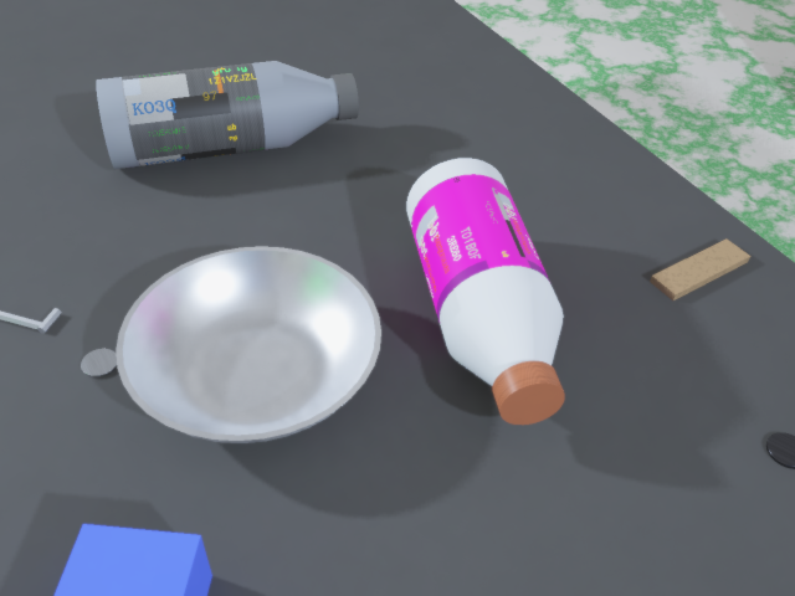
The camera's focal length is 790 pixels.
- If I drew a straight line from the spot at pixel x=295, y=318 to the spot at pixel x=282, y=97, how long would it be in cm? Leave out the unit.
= 16.0
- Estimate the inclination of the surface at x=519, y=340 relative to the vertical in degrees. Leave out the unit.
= 61
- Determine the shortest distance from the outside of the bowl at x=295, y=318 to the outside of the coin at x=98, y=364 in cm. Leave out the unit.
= 2.3
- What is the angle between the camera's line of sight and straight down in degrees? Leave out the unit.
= 45
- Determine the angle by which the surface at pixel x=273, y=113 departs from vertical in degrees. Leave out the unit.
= 21
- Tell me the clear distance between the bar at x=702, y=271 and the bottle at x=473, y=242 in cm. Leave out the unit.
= 7.8
